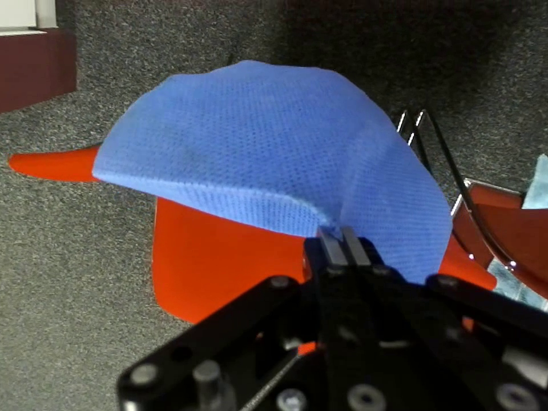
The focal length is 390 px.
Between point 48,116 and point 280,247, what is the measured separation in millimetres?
925

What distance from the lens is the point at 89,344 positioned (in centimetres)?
161.1

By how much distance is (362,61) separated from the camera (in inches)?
37.74

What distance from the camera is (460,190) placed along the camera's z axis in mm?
585

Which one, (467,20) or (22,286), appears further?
(22,286)

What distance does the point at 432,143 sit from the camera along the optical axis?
39.84 inches

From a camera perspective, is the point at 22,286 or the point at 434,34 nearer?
the point at 434,34

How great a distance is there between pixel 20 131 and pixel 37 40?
41.7 cm

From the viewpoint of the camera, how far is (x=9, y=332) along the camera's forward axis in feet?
5.513

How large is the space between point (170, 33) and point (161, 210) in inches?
21.53

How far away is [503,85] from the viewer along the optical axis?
928 millimetres

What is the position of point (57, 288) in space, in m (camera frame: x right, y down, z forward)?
(-0.851, 0.326, 1.504)

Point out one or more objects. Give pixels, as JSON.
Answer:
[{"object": "blue cloth", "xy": [253, 131]}]

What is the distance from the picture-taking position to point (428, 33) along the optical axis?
90.9cm

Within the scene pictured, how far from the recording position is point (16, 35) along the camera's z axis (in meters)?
0.858

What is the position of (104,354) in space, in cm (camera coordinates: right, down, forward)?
(-71.2, 62.6, 161.9)

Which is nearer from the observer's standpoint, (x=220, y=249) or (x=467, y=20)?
(x=220, y=249)

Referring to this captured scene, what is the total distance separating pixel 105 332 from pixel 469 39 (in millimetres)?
1581
